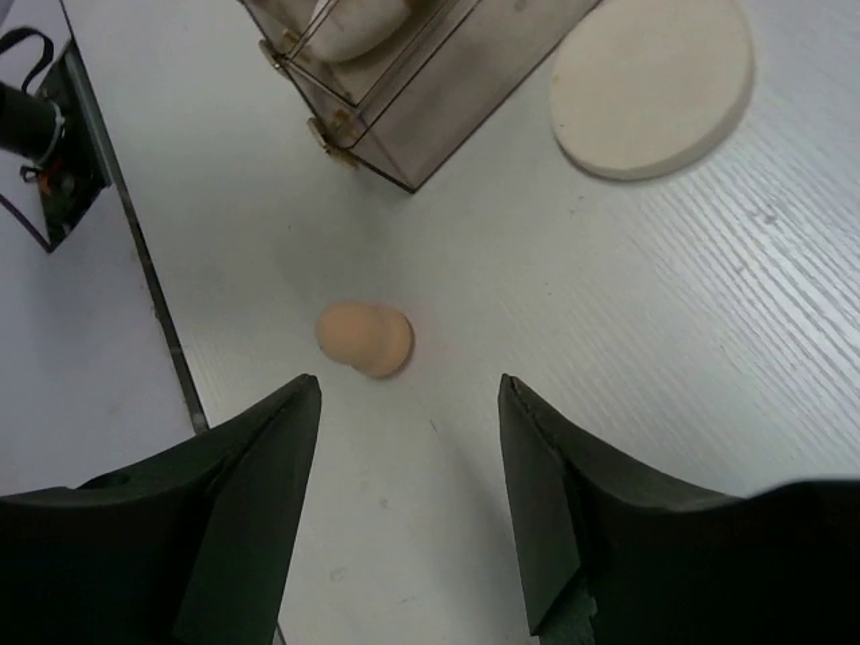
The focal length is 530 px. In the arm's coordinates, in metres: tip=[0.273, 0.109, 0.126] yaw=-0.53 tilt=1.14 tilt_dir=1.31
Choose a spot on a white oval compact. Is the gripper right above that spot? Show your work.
White oval compact: at (652, 77)
Going straight down, the gripper lands at: (541, 405)
Gap right in the image ≈ 0.061 m
Gap up in the image ≈ 0.140 m
Image right, in the arm's axes = (cos(yaw), sin(yaw)) = (cos(-0.53), sin(-0.53)) = (0.863, -0.506)
Image up, in the arm's axes = (-sin(yaw), cos(yaw)) = (0.506, 0.863)
Move = gap right × image right + gap up × image up = 0.061 × (0.863, -0.506) + 0.140 × (0.506, 0.863) = (0.123, 0.090) m
New position = tip + move = (0.273, 0.109) + (0.123, 0.090) = (0.396, 0.199) m
Distance to move = √(0.123² + 0.090²) = 0.152 m
Lined up (within 0.02 m)? 0.152 ≥ 0.02, so no
